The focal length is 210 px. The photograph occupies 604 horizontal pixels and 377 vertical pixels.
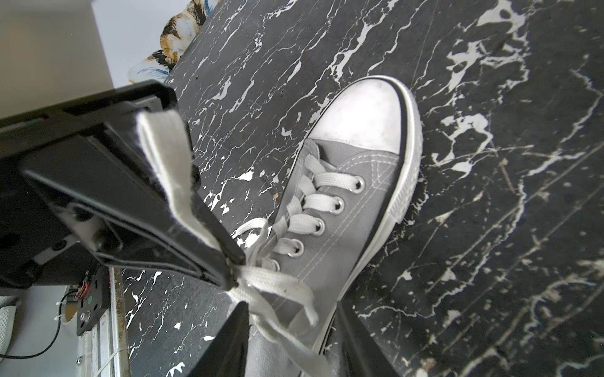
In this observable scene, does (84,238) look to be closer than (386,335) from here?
Yes

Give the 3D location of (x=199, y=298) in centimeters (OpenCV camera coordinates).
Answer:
(-9.7, 10.4, 21.8)

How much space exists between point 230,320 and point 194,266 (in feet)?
0.084

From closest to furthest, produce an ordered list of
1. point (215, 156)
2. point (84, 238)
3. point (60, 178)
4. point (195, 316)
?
point (60, 178) → point (84, 238) → point (195, 316) → point (215, 156)

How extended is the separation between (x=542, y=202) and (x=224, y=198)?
252mm

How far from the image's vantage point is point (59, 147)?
0.262 feet

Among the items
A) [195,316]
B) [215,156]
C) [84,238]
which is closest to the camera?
[84,238]

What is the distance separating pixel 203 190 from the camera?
272mm

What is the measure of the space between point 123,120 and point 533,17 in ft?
0.836

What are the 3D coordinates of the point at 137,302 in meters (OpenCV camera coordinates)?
(-0.200, 0.133, 0.272)

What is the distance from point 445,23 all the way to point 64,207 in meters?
0.267

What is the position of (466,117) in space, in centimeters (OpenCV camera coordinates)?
(11.8, -4.7, 14.4)

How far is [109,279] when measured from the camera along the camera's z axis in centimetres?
32.5

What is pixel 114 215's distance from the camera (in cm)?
7.8

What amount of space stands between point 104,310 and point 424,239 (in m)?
0.414

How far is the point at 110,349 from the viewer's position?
27.0 centimetres

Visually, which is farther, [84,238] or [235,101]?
[235,101]

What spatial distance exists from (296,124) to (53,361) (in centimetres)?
51.3

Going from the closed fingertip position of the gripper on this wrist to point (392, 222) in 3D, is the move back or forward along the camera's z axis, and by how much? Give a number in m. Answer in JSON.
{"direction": "forward", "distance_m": 0.032}

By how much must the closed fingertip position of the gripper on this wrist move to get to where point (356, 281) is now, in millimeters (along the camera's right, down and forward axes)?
(39, 8, 53)

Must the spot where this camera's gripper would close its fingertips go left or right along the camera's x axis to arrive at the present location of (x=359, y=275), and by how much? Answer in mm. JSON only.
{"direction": "right", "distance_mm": 41}

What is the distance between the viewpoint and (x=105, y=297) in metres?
0.306

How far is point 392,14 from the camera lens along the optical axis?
20.1 cm

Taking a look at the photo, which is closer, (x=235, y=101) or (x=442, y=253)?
(x=442, y=253)

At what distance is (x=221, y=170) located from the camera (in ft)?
0.869

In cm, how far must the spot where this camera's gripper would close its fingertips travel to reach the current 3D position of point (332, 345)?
7.1

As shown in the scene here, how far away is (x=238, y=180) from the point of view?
24.4 cm
